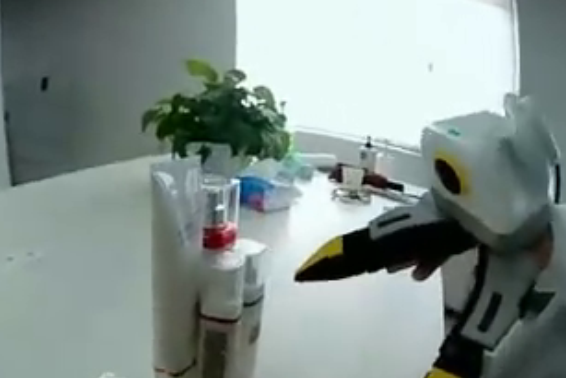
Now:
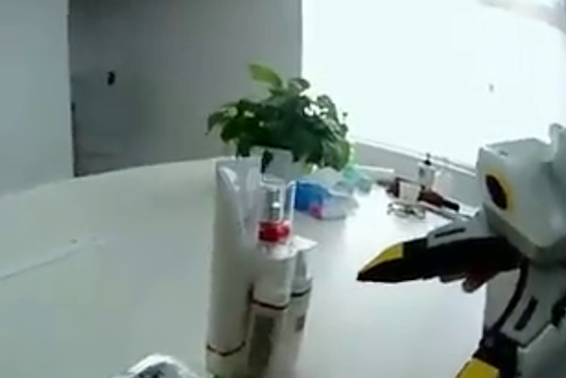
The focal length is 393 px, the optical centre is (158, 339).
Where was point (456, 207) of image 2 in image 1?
[401, 188]
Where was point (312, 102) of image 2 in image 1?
[249, 93]
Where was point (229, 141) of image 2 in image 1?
[164, 138]
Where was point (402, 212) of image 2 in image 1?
[347, 198]
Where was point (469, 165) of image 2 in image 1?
[412, 145]
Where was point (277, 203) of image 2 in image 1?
[220, 206]
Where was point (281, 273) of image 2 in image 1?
[230, 283]
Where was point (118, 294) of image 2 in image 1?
[58, 313]
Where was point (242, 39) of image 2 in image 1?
[176, 36]
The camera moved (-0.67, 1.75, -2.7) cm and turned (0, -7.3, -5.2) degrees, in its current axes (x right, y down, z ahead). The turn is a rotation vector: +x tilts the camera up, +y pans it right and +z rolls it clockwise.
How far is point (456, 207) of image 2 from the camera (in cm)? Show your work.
Same point in image 1: (401, 188)
Lens distortion: too large to triangulate
Estimated depth ~ 107.4 cm
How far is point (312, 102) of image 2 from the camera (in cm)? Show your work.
Same point in image 1: (249, 93)
Lens distortion: too large to triangulate
Estimated depth ~ 86.6 cm
